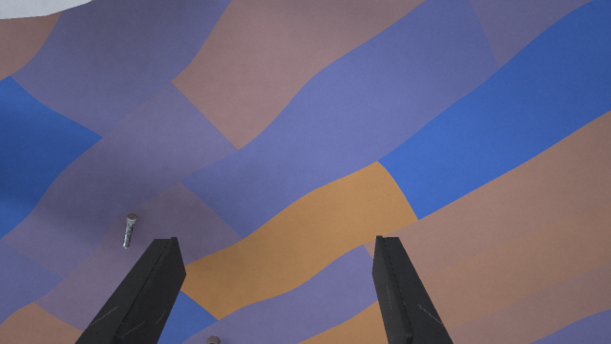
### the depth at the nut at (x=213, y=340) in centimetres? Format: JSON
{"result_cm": 25.9}

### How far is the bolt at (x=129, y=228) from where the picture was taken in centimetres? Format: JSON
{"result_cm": 20.5}

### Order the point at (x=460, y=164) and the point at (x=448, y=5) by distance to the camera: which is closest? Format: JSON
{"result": "point at (x=448, y=5)"}

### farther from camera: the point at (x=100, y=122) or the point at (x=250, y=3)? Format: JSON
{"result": "point at (x=100, y=122)"}

